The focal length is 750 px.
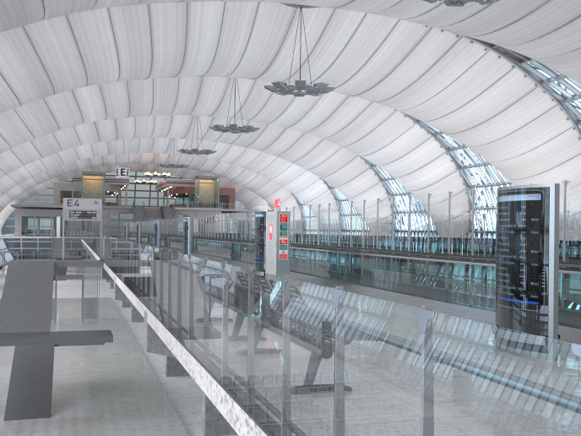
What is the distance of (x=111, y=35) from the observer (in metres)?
43.0

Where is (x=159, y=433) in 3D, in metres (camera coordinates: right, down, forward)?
(-4.06, 6.67, 23.44)

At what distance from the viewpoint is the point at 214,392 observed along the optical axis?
6.88m

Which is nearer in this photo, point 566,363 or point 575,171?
point 566,363

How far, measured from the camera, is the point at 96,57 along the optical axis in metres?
44.6

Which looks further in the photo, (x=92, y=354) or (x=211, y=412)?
(x=92, y=354)

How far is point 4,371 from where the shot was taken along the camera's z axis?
110 ft

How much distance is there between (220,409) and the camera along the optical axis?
6.56 meters

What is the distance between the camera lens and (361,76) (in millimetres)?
50294

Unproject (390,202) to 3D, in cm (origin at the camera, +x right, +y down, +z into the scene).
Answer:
(249, -39, 1849)

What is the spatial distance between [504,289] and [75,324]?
147ft

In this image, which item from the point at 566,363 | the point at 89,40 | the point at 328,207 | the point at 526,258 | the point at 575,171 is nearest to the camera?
the point at 566,363

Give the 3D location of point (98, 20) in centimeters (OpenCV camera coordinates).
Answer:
(-1045, -1075, 4166)

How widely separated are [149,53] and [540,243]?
4046 cm

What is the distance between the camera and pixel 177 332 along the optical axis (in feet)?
30.1

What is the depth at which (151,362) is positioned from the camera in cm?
3656

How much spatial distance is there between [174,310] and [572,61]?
33546mm

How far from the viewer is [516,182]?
57732mm

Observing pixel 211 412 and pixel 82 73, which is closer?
pixel 211 412

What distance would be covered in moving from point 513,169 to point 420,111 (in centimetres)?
860

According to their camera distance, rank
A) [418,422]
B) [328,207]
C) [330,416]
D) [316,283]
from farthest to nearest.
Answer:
[328,207], [316,283], [330,416], [418,422]

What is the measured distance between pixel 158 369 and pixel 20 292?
899 cm

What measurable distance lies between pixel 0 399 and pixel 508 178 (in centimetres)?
4240
